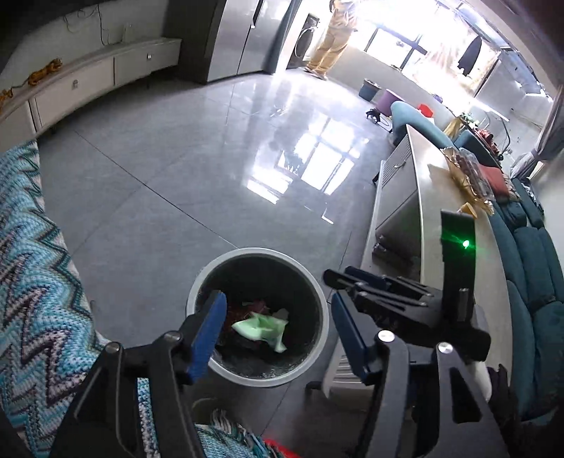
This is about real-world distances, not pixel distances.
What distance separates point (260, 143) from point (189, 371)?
About 110.9 cm, straight-line.
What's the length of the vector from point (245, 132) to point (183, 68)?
I'd say 95.1 cm.
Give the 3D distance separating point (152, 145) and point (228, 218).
About 54.8 cm, straight-line.
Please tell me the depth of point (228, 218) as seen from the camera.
73.3 cm from the camera.
